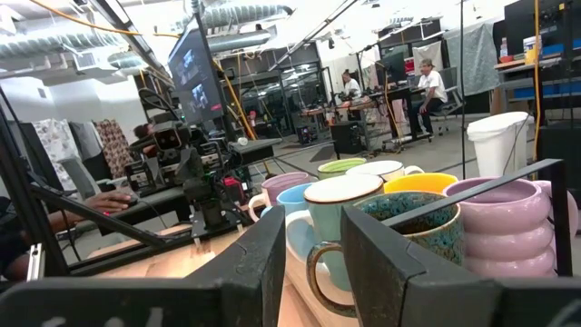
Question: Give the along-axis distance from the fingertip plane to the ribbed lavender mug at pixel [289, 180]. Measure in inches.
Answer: 15.6 inches.

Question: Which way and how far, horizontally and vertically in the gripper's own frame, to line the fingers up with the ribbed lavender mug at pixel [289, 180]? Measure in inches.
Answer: 0.4 inches left and 6.2 inches down.

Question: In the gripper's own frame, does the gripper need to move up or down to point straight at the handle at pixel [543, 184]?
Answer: Down.

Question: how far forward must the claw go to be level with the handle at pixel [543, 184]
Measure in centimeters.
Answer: 13.9 centimeters.

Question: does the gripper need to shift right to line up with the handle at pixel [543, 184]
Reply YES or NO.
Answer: YES.

